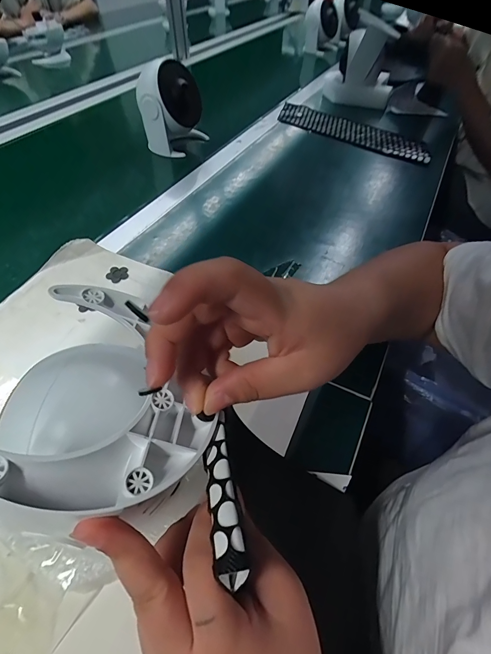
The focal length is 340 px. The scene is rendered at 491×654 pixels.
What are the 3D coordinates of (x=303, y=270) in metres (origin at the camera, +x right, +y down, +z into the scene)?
(0.072, -0.070, 0.426)

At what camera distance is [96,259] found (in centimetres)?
43.6

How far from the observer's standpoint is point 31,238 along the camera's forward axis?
0.472m

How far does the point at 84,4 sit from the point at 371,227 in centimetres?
188.2

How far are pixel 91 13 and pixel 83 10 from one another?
0.035 m

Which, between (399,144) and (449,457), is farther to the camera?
(399,144)

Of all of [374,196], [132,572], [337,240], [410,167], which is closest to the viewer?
[132,572]

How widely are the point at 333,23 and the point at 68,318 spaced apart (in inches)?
56.71

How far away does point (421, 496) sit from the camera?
249mm

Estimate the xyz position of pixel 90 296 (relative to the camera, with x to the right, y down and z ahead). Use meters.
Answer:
(-0.088, -0.017, 0.194)

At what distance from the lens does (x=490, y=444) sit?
22.5cm

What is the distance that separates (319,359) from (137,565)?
0.119 m

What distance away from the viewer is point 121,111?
2.037 feet

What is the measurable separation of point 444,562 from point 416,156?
63.3 cm

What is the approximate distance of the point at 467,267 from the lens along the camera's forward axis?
270 mm

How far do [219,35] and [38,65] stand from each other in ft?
3.776

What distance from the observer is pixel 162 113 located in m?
0.588

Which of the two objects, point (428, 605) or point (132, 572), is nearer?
point (132, 572)

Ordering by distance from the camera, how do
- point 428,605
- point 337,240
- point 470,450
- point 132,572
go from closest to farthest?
point 132,572, point 428,605, point 470,450, point 337,240

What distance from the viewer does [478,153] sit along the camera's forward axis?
2.332ft

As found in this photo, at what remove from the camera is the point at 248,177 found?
58.4 cm

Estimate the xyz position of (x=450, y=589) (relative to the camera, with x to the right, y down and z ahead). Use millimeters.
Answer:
(118, 151, 197)
